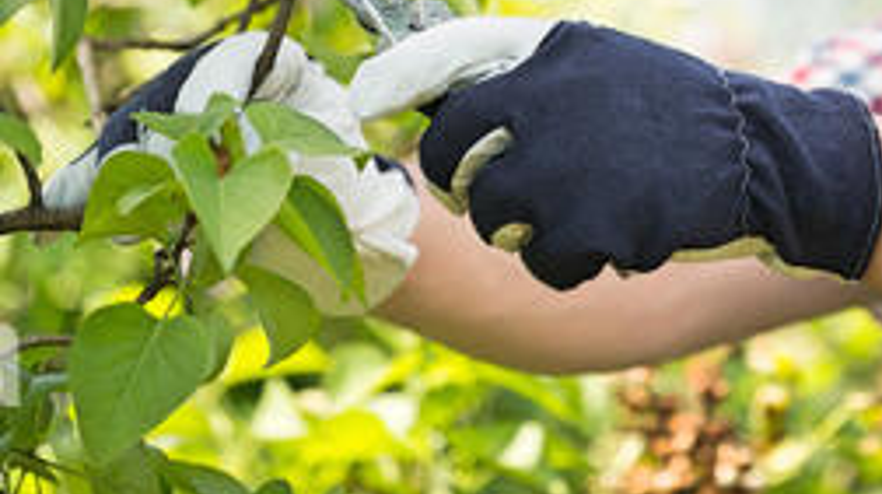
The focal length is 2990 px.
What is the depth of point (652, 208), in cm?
122.2
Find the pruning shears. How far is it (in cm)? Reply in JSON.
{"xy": [372, 15], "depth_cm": 126.3}
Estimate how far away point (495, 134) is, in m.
1.22
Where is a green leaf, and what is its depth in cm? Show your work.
Pixel: (131, 373)
Endpoints: (85, 446), (176, 317)
Size in the image = √((176 - 85)² + (446 - 317)²) = 158 px
Actual size ≈ 5.6 cm
Distance from the camera = focal length · actual size / size in the image = 2990 · 5.6 / 158 = 106.0 cm
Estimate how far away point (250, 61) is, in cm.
123.2
